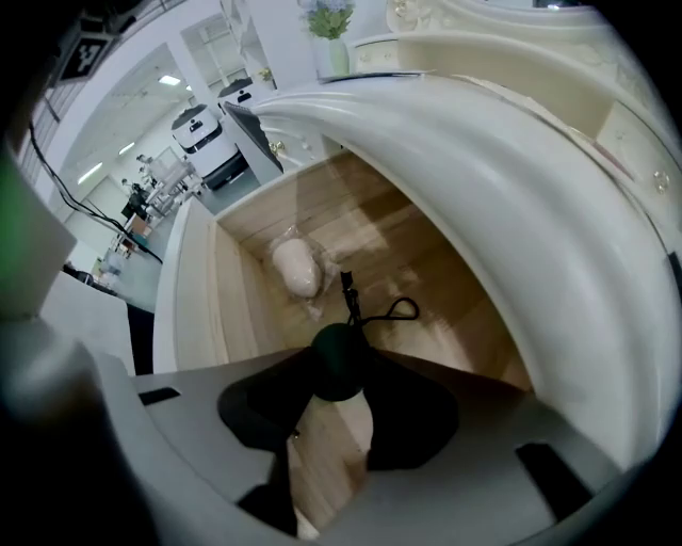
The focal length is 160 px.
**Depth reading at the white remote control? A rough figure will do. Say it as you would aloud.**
White remote control not visible.

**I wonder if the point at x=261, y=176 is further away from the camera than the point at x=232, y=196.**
No.

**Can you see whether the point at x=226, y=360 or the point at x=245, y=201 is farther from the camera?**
The point at x=245, y=201.

